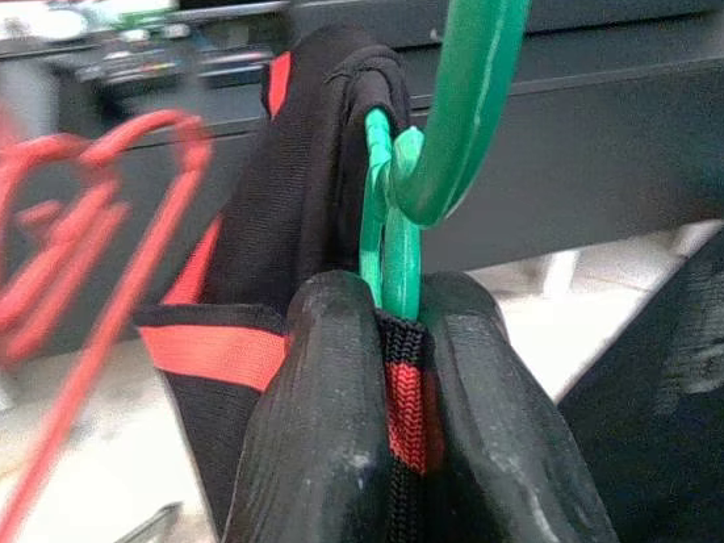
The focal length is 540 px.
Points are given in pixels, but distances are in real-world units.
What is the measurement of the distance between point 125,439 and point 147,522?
0.528 feet

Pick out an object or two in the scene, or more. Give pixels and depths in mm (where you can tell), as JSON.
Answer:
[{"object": "green hanger", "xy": [385, 229]}, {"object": "green hook", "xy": [468, 91], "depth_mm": 58}]

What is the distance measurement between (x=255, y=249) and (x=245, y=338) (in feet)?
0.102

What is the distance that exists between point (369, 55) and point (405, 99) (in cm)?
1.5

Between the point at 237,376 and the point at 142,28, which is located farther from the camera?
the point at 142,28

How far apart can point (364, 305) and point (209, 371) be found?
0.069 m

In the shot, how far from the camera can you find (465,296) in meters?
0.082

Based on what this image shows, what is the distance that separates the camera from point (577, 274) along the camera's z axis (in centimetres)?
119.9

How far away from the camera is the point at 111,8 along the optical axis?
79.6cm

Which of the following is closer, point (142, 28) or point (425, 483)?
point (425, 483)

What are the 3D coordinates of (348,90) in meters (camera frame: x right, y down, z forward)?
(-0.003, -0.043, 0.124)

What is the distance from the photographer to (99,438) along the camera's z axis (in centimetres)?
88.5

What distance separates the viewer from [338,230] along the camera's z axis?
4.84 inches

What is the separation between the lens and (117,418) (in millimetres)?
912

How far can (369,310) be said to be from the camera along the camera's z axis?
77 millimetres

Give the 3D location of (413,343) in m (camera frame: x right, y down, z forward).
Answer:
(0.007, 0.010, 0.077)

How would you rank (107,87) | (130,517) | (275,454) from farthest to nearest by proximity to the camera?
(130,517) > (107,87) > (275,454)

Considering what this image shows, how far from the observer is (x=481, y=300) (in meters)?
0.082
